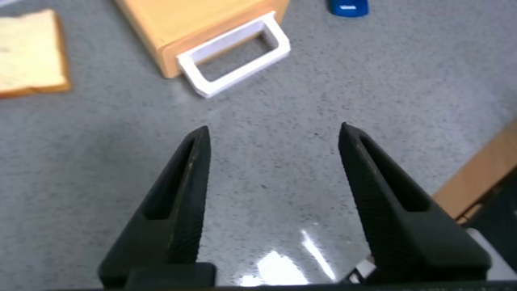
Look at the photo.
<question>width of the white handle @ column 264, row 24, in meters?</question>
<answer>Looks like 0.062 meters.</answer>
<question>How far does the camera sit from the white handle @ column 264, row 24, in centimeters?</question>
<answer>Maybe 36.3 centimeters.</answer>
